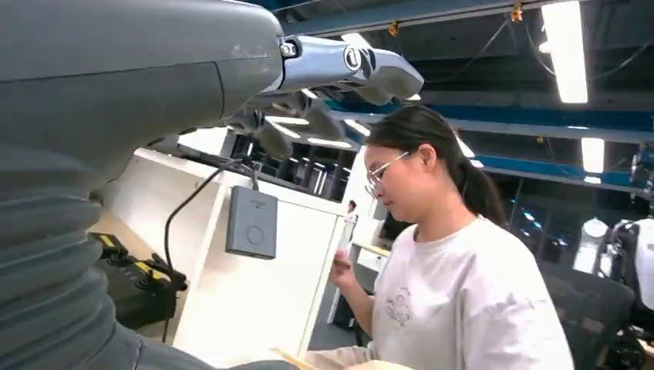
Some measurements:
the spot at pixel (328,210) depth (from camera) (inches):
18
